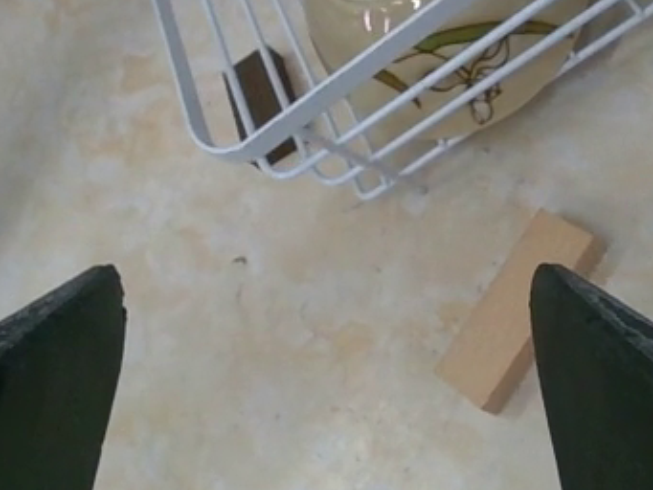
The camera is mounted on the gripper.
Q: Order the spot at pixel (x=85, y=35) and the spot at pixel (x=590, y=299) by distance to the camera: which is closest?
A: spot at pixel (x=590, y=299)
Q: depth of the spot at pixel (x=445, y=345)
In mm, please.
A: 333
Q: please estimate depth for the spot at pixel (x=548, y=345)
In mm, please.
A: 139
